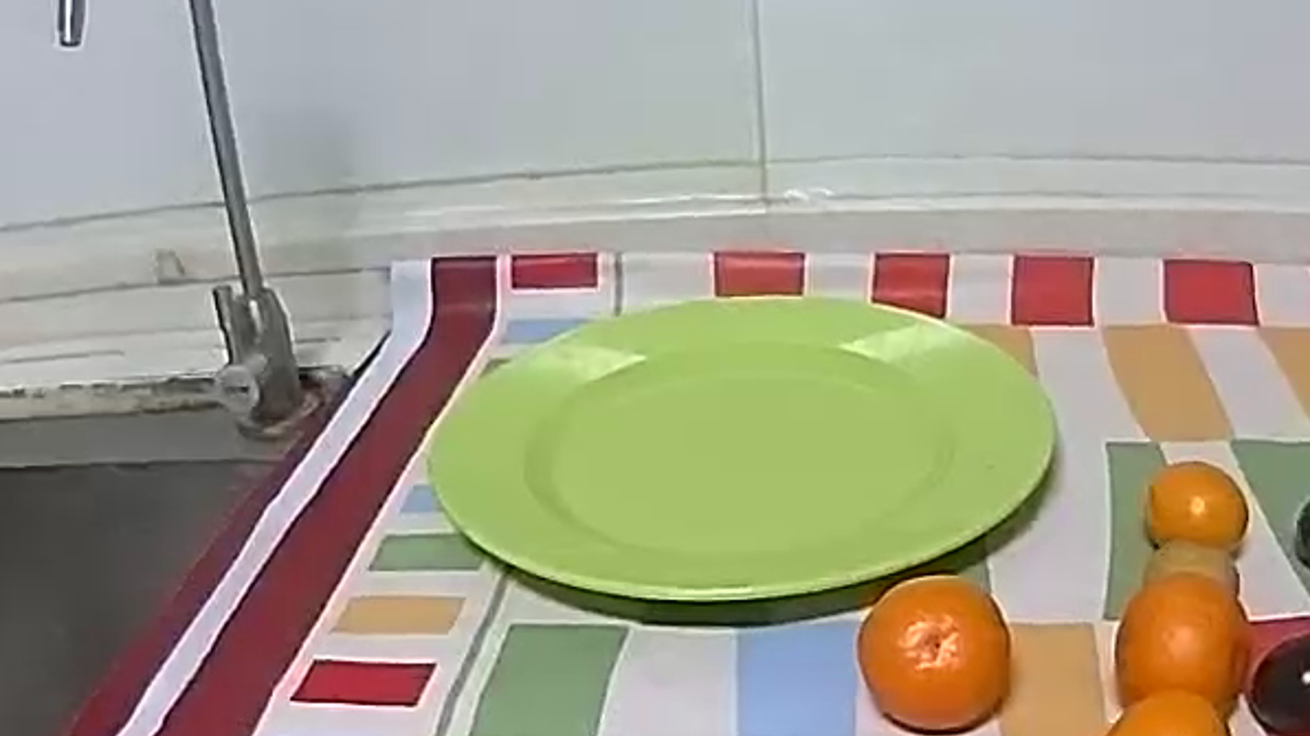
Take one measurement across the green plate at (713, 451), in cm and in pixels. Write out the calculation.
True span ~ 21.7 cm
Opposite edges: (429, 463), (1053, 439)
Span in pixels = sqrt((1053 - 429)**2 + (463 - 439)**2) = 624 px
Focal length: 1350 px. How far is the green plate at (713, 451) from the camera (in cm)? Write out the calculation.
Depth = focal length * true span / span in pixels = 1350 * 21.7 / 624 = 46.9 cm
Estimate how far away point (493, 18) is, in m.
0.575
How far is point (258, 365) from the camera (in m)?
0.539
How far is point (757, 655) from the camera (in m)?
0.389
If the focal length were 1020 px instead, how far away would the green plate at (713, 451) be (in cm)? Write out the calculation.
Depth = focal length * true span / span in pixels = 1020 * 21.7 / 624 = 35.5 cm
